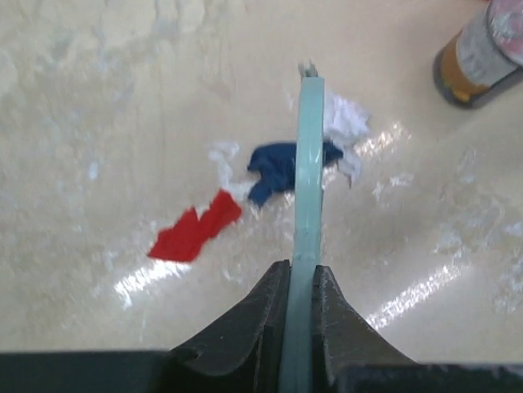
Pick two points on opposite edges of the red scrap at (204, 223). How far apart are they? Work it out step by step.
Actual span ~ 8.3 cm
Endpoints: (159, 259), (234, 200)
Span in pixels = sqrt((234 - 159)**2 + (259 - 200)**2) = 95 px
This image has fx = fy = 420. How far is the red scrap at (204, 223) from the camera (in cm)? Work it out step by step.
Depth = focal length * actual span / span in pixels = 420 * 8.3 / 95 = 36.7 cm
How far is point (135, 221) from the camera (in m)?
0.366
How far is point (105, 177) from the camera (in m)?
0.365
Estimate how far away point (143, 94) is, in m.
0.378
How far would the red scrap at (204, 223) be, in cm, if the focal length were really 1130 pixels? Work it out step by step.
Depth = focal length * actual span / span in pixels = 1130 * 8.3 / 95 = 98.7 cm
